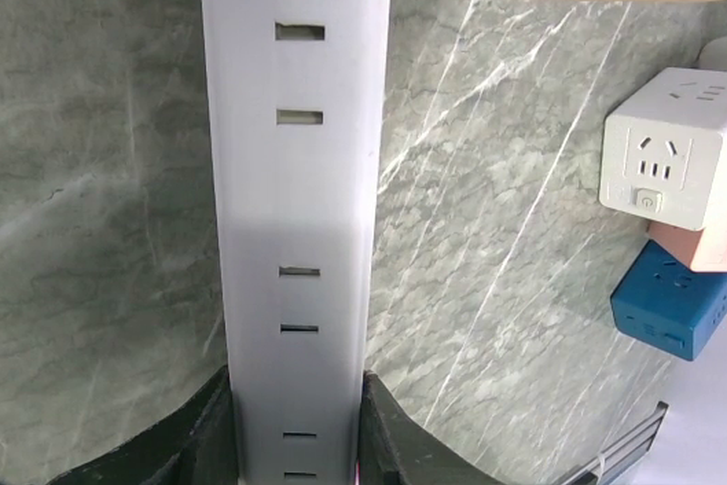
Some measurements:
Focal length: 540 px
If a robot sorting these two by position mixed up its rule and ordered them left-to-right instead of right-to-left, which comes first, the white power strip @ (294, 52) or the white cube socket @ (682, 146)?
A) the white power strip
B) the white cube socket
A
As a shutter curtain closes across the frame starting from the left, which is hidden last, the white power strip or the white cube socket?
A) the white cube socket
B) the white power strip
A
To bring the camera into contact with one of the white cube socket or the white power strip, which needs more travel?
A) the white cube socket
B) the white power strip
A
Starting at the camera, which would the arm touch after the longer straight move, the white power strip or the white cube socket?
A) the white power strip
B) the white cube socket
B
